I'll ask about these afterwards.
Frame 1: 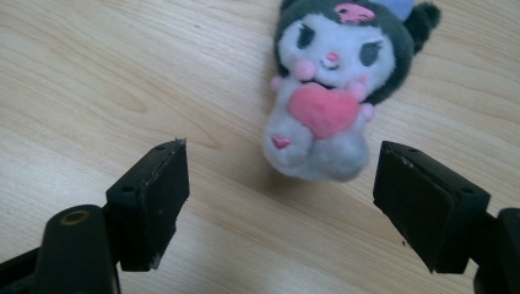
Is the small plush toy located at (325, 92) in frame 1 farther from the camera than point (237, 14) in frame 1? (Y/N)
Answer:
N
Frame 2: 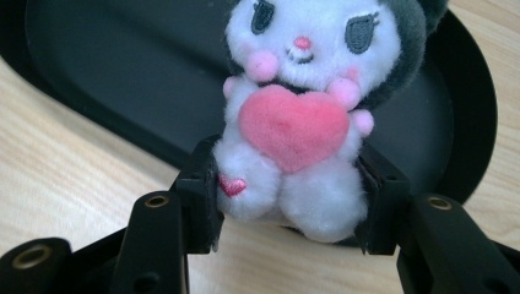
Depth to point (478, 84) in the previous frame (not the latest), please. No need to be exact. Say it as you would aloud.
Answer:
eighteen centimetres
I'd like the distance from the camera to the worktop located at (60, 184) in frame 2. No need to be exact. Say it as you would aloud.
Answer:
sixteen centimetres
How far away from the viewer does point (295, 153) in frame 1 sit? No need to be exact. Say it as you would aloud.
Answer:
twelve centimetres
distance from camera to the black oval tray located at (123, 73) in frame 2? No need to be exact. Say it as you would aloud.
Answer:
seventeen centimetres
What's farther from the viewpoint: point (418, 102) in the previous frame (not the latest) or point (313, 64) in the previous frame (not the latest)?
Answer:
point (418, 102) in the previous frame (not the latest)
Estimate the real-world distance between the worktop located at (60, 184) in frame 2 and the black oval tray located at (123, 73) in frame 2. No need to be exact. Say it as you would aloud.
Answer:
eight centimetres
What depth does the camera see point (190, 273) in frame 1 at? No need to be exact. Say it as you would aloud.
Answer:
fifteen centimetres
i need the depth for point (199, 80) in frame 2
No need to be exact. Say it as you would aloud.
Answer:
seventeen centimetres
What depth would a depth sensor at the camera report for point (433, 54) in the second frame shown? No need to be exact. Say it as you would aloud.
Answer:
seventeen centimetres
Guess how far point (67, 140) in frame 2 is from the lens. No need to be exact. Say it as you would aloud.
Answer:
sixteen centimetres
